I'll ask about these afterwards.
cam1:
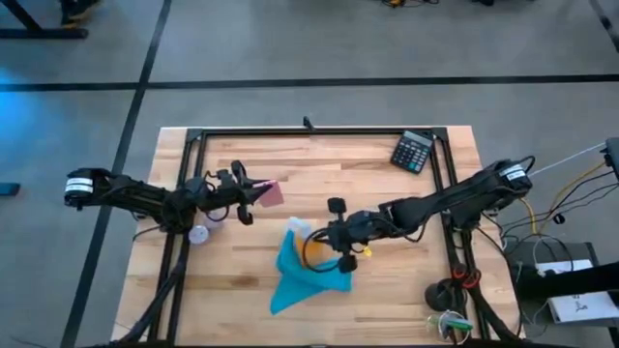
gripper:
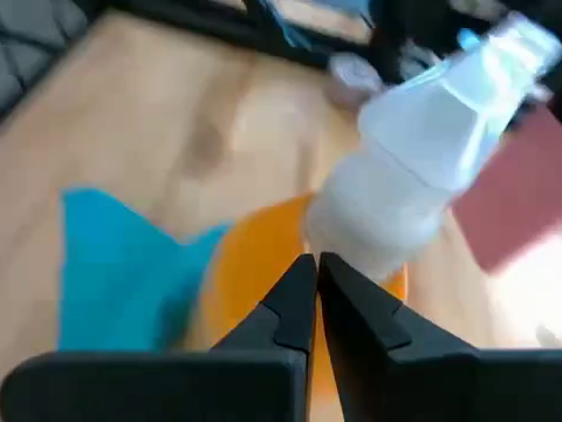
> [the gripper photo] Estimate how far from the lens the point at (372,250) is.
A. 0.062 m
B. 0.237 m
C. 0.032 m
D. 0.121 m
D
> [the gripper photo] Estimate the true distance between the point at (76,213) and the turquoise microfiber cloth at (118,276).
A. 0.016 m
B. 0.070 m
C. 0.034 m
B
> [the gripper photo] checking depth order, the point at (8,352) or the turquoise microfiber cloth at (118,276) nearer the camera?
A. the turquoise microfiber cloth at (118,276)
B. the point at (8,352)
B
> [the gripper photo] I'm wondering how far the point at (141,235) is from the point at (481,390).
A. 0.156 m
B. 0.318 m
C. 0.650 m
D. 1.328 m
B
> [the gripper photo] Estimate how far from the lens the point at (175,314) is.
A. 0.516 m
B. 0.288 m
B
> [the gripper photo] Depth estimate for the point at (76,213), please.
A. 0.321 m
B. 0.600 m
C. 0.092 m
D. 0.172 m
A
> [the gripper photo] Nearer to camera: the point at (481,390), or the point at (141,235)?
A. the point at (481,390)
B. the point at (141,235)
A
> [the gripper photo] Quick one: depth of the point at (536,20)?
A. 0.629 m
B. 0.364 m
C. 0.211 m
C
